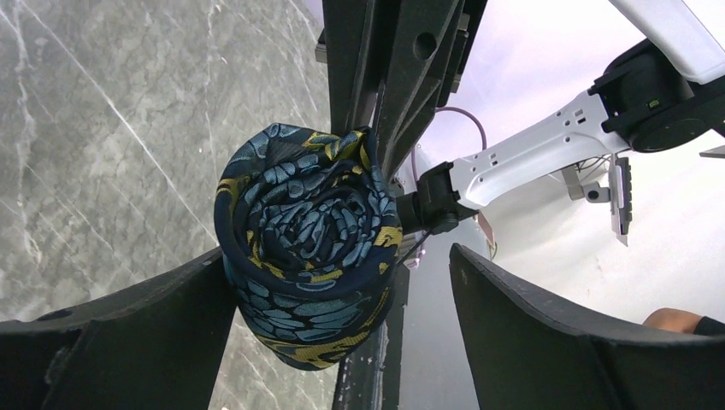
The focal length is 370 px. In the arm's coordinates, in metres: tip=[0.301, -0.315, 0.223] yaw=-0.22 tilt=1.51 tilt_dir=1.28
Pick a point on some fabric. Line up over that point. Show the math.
Fabric: at (308, 224)
Spot straight below the gripper: (121, 332)
Offset right in the picture: about -0.024 m, after correcting for the viewing angle (in raw pixels, the point is right of the landing spot)
Offset up in the picture: about -0.001 m
Picture right, in the arm's axes = (cos(yaw), sin(yaw)) = (cos(-0.22), sin(-0.22)) = (0.976, -0.218)
Picture up, in the arm's axes = (-sin(yaw), cos(yaw)) = (0.218, 0.976)
Move = offset right * picture right + offset up * picture up = -0.024 * (0.976, -0.218) + (-0.001) * (0.218, 0.976) = (-0.024, 0.004) m
Goal = tip + move = (0.301, -0.315) + (-0.024, 0.004) = (0.277, -0.311) m
Distance to move = sqrt((-0.024)^2 + 0.004^2) = 0.024 m
Lined up already (within 0.02 m)? 0.024 >= 0.02, so no
